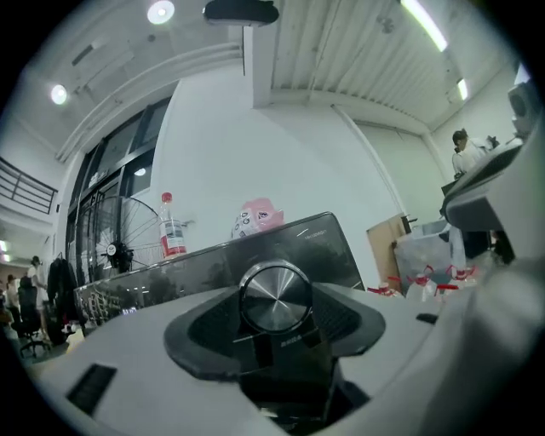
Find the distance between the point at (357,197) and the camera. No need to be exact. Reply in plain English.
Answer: The point at (357,197) appears at a camera distance of 41 inches.
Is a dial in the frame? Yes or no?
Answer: Yes.
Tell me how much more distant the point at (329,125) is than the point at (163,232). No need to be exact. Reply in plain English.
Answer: Depth-wise, the point at (329,125) exceeds the point at (163,232) by 39 inches.
